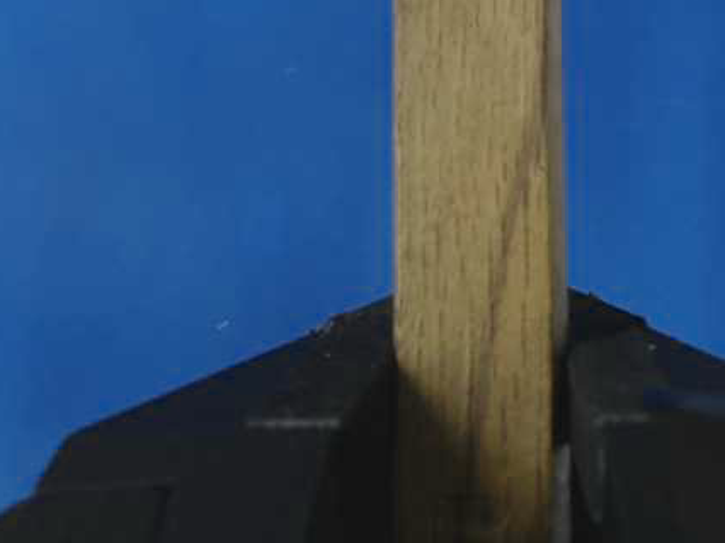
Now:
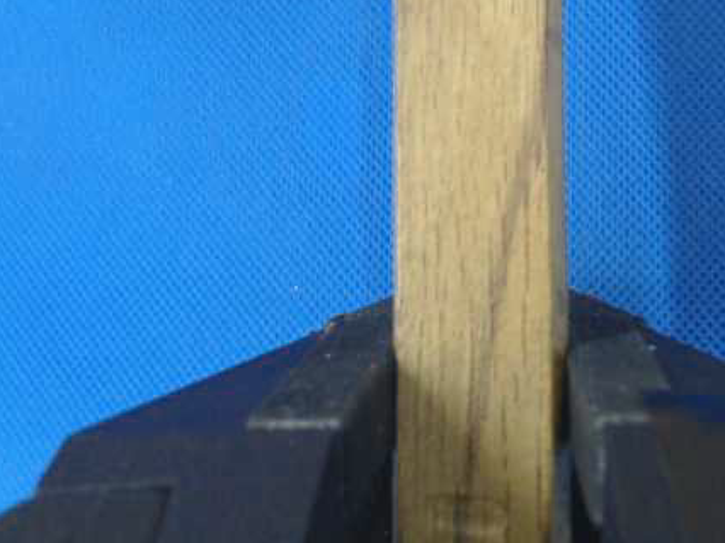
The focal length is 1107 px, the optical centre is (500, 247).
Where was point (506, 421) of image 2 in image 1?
moved
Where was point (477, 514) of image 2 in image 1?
moved
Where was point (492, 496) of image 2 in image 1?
moved
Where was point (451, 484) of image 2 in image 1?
moved
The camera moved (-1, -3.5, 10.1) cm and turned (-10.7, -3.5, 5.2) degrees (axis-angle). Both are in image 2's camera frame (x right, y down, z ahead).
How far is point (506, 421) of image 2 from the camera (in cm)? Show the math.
Match in image 1: it moved, so can't triangulate
Estimated depth ≈ 10.9 cm
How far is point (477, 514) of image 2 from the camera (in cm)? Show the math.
Match in image 1: it moved, so can't triangulate
Estimated depth ≈ 11.0 cm
